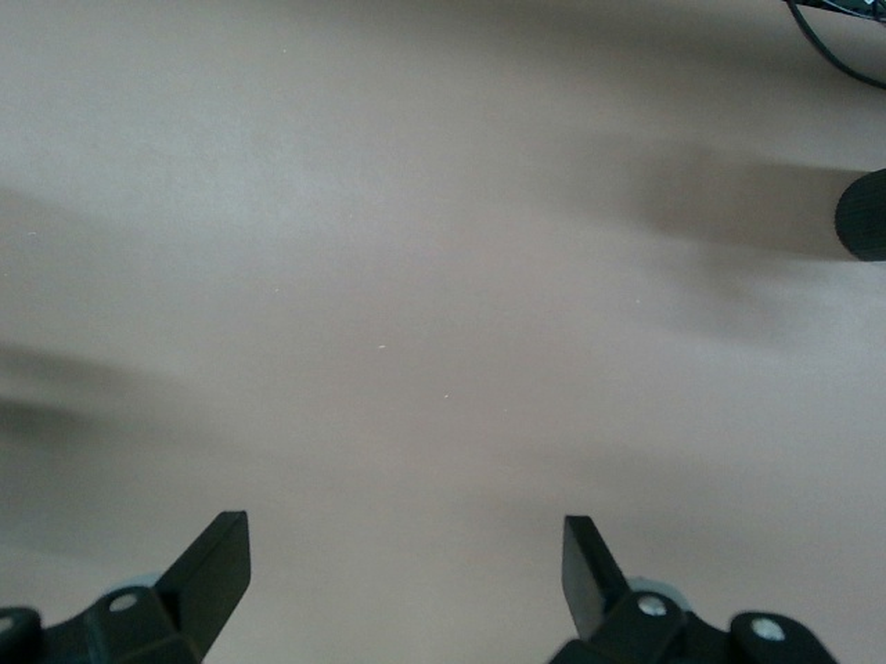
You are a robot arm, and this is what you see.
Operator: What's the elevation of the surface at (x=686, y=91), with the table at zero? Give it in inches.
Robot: 0.0
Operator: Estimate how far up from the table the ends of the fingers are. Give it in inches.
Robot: 17.0
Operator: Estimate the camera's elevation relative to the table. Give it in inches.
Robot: 23.2
